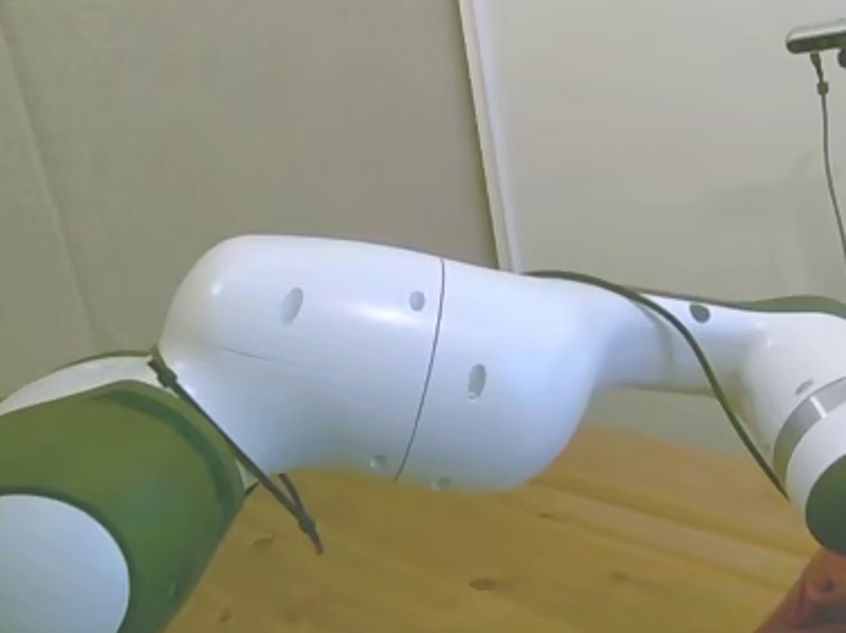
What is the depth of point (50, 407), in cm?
34.0
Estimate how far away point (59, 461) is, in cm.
30.9
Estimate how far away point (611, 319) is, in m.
0.485
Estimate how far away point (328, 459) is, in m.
0.387
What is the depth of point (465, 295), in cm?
39.2
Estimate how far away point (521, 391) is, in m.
0.387
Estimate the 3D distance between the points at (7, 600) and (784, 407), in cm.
37.6
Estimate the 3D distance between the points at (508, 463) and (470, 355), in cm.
5.4
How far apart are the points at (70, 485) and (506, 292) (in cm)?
18.6
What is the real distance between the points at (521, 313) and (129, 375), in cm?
16.6
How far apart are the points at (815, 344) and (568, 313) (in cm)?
18.1
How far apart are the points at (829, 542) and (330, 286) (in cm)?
29.0
